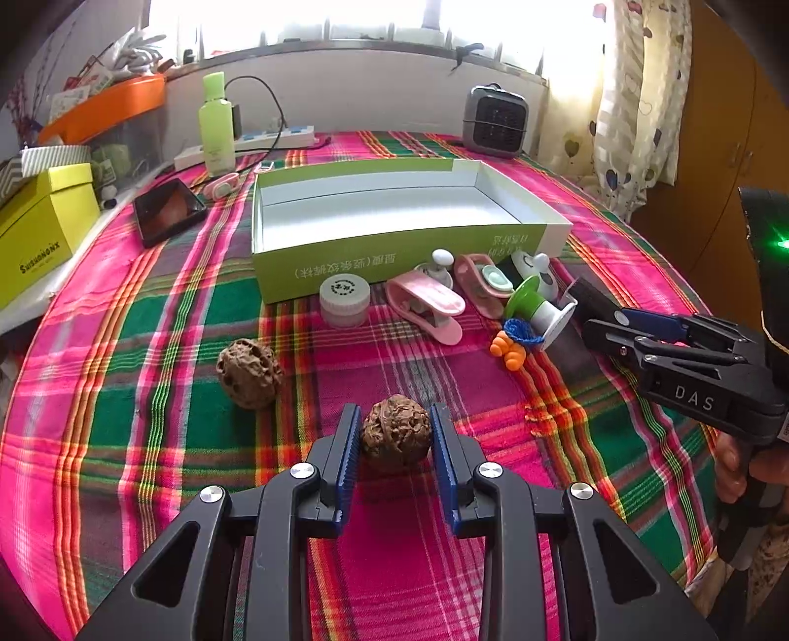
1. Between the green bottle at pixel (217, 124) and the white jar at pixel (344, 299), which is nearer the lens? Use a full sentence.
Looking at the white jar at pixel (344, 299) and the green bottle at pixel (217, 124), what sits nearer the lens is the white jar.
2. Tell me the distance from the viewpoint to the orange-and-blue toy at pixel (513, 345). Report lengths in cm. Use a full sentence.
In camera coordinates, the orange-and-blue toy at pixel (513, 345) has a depth of 14.6 cm.
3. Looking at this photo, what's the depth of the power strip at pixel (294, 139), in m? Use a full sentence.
In camera coordinates, the power strip at pixel (294, 139) has a depth of 0.399 m.
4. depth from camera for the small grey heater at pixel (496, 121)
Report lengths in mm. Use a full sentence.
The distance between the lens and the small grey heater at pixel (496, 121) is 412 mm.
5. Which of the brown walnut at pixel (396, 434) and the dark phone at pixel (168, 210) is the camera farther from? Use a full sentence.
In this photo, of the brown walnut at pixel (396, 434) and the dark phone at pixel (168, 210), the more distant one is the dark phone.
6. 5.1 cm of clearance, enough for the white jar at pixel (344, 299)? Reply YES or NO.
YES
